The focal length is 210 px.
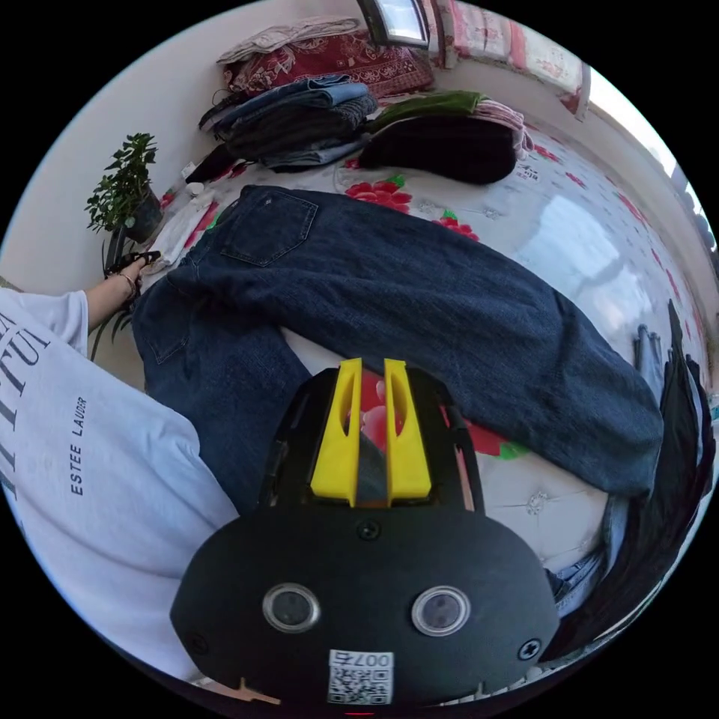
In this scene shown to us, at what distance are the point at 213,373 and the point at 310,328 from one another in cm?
19.0

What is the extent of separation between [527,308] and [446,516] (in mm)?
326

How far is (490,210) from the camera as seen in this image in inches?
12.16

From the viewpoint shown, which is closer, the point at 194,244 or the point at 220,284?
the point at 220,284

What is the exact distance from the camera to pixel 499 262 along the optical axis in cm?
27.1

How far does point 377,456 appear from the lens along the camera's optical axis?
0.808ft

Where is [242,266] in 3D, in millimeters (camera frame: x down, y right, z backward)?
(-204, -234, -364)

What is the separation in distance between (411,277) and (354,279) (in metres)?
0.09

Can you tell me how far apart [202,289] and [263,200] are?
27.8 centimetres

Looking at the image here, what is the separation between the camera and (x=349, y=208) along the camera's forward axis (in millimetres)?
349

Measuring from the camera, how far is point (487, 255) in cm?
27.9

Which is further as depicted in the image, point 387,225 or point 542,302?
point 387,225

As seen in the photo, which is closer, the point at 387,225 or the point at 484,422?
the point at 484,422

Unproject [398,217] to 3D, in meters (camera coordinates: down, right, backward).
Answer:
(-0.272, 0.076, -0.326)

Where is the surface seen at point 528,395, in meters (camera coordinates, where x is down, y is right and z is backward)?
(0.038, 0.224, -0.222)

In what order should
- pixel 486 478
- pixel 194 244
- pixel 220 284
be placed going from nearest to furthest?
pixel 486 478
pixel 220 284
pixel 194 244

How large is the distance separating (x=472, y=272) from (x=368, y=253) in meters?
0.17

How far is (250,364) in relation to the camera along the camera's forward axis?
29.6cm

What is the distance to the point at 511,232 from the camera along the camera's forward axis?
0.29 meters

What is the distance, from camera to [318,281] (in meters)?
0.27

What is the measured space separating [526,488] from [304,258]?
50.2 centimetres

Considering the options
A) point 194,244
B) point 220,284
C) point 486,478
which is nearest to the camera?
point 486,478

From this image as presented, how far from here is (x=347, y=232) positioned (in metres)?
0.34
